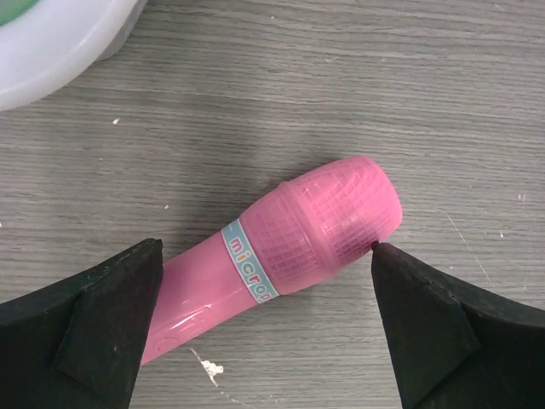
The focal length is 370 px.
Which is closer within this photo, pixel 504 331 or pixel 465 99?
pixel 504 331

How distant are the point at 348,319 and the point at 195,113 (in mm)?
127

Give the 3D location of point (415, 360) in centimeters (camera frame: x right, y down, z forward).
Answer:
(4.1, 4.4, 10.4)

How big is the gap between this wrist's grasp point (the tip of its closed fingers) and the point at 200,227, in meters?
0.04

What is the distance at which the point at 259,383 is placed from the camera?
184mm

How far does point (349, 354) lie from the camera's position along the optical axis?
0.19 m

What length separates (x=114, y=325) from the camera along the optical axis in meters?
0.10

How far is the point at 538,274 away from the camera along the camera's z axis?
0.652ft

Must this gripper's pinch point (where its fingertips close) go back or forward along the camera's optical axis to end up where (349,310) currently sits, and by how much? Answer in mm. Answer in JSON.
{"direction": "forward", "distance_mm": 38}

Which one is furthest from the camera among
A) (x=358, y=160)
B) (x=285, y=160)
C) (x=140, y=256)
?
(x=285, y=160)

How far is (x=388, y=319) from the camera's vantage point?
12.8 cm

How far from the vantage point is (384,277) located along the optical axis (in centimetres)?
13.2

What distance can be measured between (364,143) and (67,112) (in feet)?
0.46

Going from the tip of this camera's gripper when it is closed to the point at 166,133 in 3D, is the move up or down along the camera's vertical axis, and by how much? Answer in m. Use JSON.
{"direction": "up", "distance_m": 0.052}

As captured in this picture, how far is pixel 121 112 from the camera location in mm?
169

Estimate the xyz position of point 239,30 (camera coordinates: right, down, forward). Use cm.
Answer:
(-1.5, -8.2, 17.3)

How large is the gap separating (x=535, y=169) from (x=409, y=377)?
0.15 meters

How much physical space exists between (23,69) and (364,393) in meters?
0.20

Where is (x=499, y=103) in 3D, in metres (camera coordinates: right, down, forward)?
(0.118, -0.053, 0.191)

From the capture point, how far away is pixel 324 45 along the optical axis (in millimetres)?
178

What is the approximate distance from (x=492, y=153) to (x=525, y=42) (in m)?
0.06

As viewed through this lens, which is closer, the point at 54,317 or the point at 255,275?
the point at 54,317

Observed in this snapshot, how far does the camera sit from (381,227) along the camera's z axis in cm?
14.6

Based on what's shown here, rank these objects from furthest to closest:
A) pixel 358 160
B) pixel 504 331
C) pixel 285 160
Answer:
pixel 285 160 → pixel 358 160 → pixel 504 331

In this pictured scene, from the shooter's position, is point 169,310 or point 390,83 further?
point 390,83

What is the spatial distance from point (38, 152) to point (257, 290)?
0.12 m

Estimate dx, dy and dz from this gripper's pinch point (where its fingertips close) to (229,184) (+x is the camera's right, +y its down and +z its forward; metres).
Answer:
(-0.018, -0.028, 0.027)
